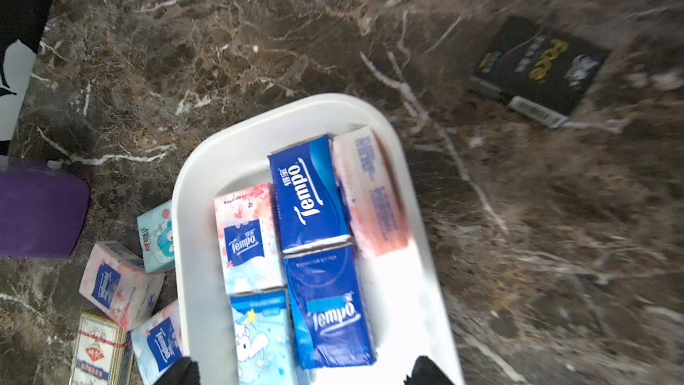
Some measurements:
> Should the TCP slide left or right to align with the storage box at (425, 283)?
Right.
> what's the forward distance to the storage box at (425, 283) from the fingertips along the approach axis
5.9 centimeters.
